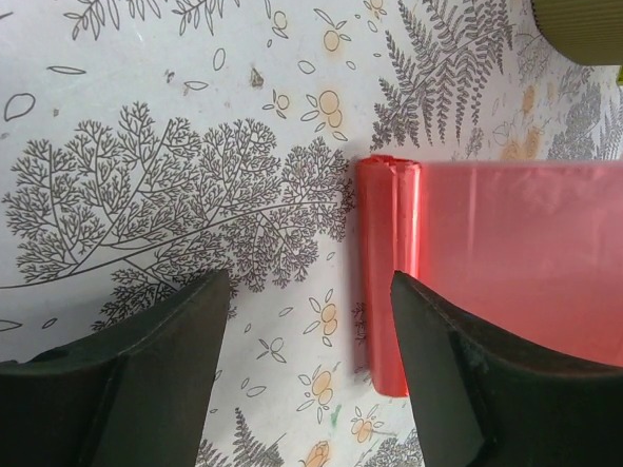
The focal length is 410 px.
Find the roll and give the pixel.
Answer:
(389,274)

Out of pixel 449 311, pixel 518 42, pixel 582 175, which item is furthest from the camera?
pixel 518 42

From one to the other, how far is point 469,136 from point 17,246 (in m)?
0.24

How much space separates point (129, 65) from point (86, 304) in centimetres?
7.1

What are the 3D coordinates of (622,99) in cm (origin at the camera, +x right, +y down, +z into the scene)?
(37.8, -16.3, 49.4)

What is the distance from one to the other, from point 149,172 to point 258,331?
0.08 meters

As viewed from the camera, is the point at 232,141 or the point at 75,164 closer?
the point at 75,164

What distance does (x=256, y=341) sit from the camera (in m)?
0.17

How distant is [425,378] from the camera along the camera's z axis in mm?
107

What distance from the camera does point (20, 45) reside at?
0.327ft

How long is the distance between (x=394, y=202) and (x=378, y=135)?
0.04 metres

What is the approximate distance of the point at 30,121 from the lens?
0.10 metres

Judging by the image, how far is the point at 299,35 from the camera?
0.15 metres

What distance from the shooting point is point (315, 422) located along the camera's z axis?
0.682 feet

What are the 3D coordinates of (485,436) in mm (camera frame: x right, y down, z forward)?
(30, 35, 71)

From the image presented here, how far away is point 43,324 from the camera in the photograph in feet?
0.38

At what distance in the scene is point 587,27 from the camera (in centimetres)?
28.1

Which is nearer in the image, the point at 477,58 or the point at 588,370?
the point at 588,370
